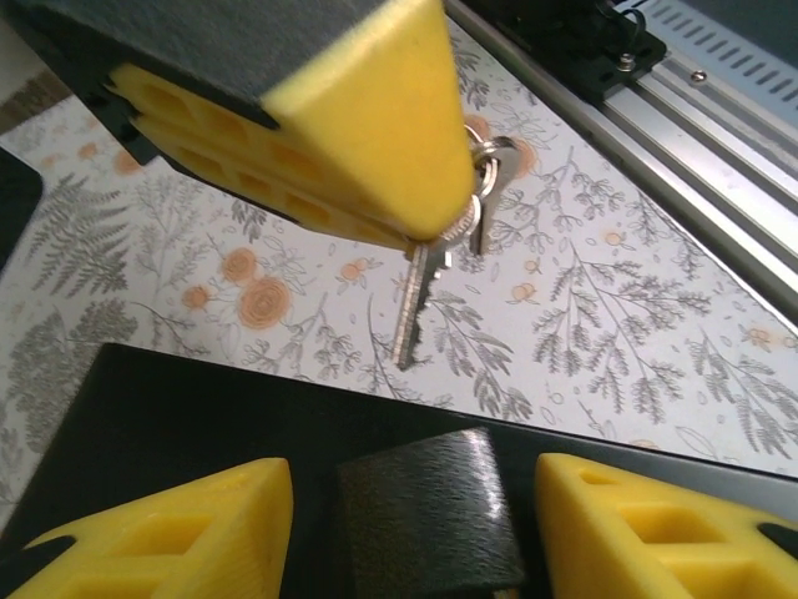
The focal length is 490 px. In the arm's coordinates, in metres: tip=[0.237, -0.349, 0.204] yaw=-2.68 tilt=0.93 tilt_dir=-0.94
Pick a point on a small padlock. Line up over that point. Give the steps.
Small padlock: at (430, 517)
Going straight down, the gripper lands at: (412, 478)
Offset right in the picture ≈ 0.005 m
Offset up in the picture ≈ -0.008 m
Picture right, in the arm's axes = (cos(yaw), sin(yaw)) = (cos(-2.68), sin(-2.68)) = (-0.895, -0.445)
Picture up, in the arm's axes = (-sin(yaw), cos(yaw)) = (0.445, -0.895)
Move = offset right × picture right + offset up × picture up = 0.005 × (-0.895, -0.445) + (-0.008) × (0.445, -0.895) = (-0.008, 0.005) m
Goal = tip + move = (0.237, -0.349) + (-0.008, 0.005) = (0.229, -0.344) m
Distance to move = √((-0.008)² + 0.005²) = 0.009 m
Lined up before the move (within 0.02 m)? 0.009 < 0.02, so yes
